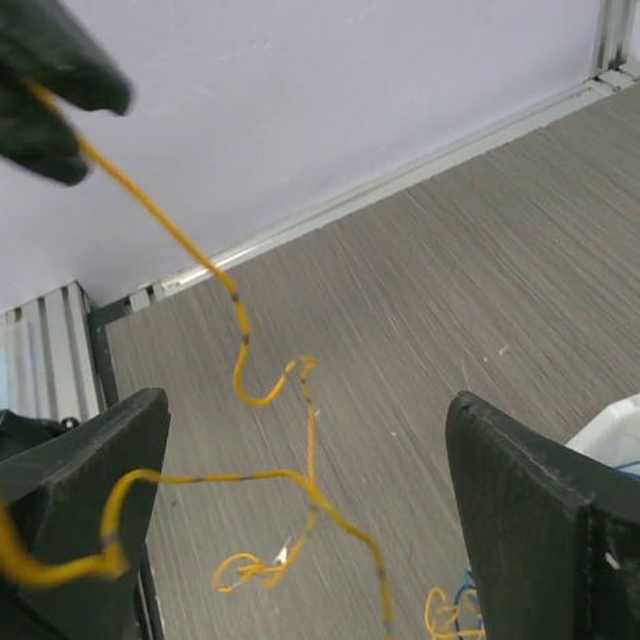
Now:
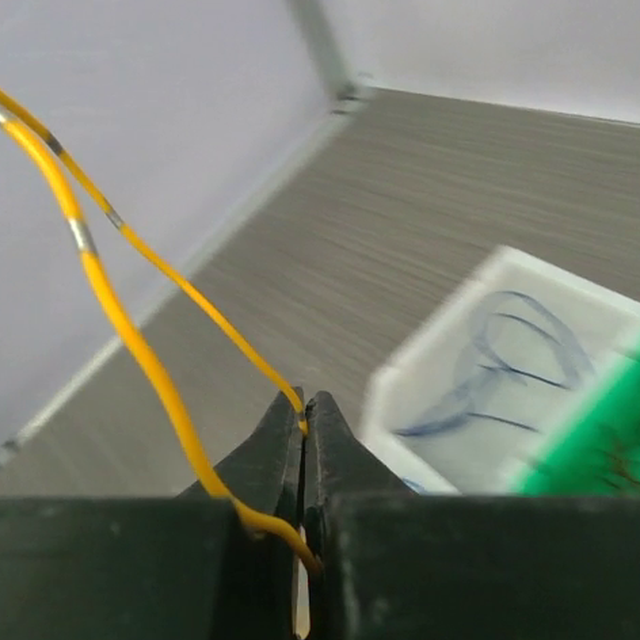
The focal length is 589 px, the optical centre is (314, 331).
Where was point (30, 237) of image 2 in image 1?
[245, 93]
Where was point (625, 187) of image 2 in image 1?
out of view
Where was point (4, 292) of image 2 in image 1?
[199, 139]
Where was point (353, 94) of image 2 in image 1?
[620, 65]
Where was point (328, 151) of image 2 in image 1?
[576, 118]
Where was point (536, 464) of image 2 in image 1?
out of view
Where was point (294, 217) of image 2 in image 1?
[517, 177]
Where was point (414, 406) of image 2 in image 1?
[623, 445]
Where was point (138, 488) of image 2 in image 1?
[275, 393]
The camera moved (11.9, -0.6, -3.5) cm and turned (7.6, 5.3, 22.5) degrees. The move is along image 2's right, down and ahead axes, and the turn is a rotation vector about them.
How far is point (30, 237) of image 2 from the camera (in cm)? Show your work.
In image 1: (245, 93)
Lens distortion: small
Without the rotation = (245, 93) rotated by (-7.6, -5.3, -22.5) degrees = (124, 227)
Shift in x = 124 − 30 = 94 px
Pixels from centre = 124 − 314 = -190 px
Depth = (focal length × move right − pixels from centre × move ahead) ÷ shift = (589 × 11.9 − (-190) × (-3.5)) ÷ 94 = (7009.1 − 665) ÷ 94 = 6344.1 ÷ 94 = 67.5 cm
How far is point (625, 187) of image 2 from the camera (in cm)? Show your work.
In image 1: out of view, so can't triangulate
Depth ≈ 51.7 cm
